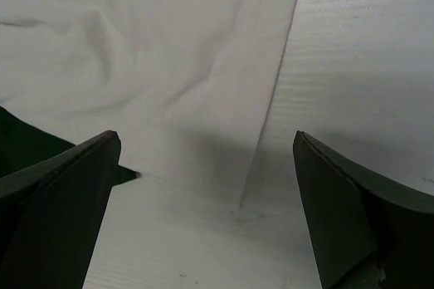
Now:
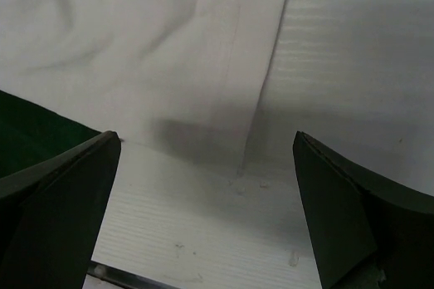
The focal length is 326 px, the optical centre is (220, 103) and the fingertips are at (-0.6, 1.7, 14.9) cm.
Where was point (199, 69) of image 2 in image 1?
[212, 115]
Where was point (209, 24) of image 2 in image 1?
[221, 82]
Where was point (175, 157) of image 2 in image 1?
[186, 190]
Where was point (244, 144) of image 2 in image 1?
[245, 178]
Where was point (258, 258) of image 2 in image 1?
[254, 284]
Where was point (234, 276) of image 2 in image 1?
out of view
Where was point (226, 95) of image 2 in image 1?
[233, 136]
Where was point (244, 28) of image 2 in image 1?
[248, 86]
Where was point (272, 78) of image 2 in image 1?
[269, 124]
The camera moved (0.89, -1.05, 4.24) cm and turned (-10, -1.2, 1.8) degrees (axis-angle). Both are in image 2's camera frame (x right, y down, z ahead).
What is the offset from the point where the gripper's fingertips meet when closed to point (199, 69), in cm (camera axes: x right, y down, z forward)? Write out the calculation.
Match in image 1: (212, 115)
Lens distortion: small
With the camera's turn undone = (212, 115) rotated by (10, 1.2, -1.8) degrees = (218, 58)
Parallax in x = 218 − 199 = 19 px
Pixels from centre = 218 − 220 = -2 px
Depth = (focal length × move right − pixels from centre × move ahead) / parallax = (326 × 0.89 − (-2) × 4.24) / 19 = (290.14 − (-8.48)) / 19 = 298.62 / 19 = 15.7 cm
Right of the camera = (x − centre x) × depth / focal length = (199 − 220) × 15.7 / 326 = -1.0 cm
Down from the camera = (y − centre y) × depth / focal length = (69 − 103) × 15.7 / 326 = -1.6 cm
Offset = (right, down, depth) − fingertips = (-1.0, -1.6, 15.7) − (-0.6, 1.7, 14.9) = (-0.4, -3.3, 0.8) cm
Between the fingers? no
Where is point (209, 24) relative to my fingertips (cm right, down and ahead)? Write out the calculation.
Match in image 1: (221, 82)
Lens distortion: small
With the camera's turn undone = (221, 82) rotated by (10, 1.2, -1.8) degrees = (226, 23)
Parallax in x = 226 − 209 = 17 px
Pixels from centre = 226 − 220 = 6 px
Depth = (focal length × move right − pixels from centre × move ahead) / parallax = (326 × 0.89 − 6 × 4.24) / 17 = (290.14 − 25.44) / 17 = 264.7 / 17 = 15.6 cm
Right of the camera = (x − centre x) × depth / focal length = (209 − 220) × 15.6 / 326 = -0.5 cm
Down from the camera = (y − centre y) × depth / focal length = (24 − 103) × 15.6 / 326 = -3.8 cm
Offset = (right, down, depth) − fingertips = (-0.5, -3.8, 15.6) − (-0.6, 1.7, 14.9) = (0.1, -5.5, 0.7) cm
Between the fingers? no
